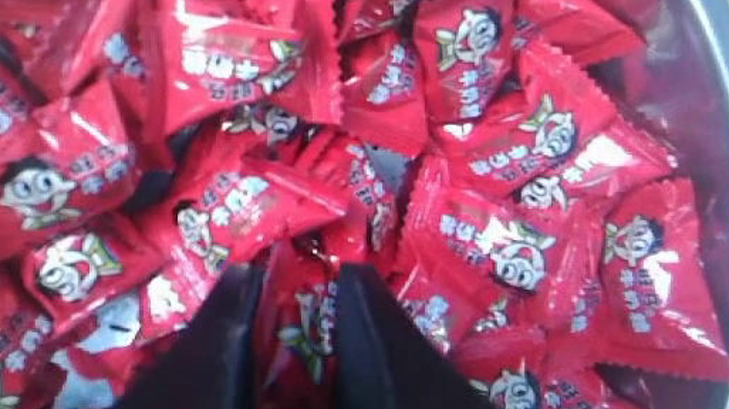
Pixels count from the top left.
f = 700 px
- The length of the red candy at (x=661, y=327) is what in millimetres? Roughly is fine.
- 42mm
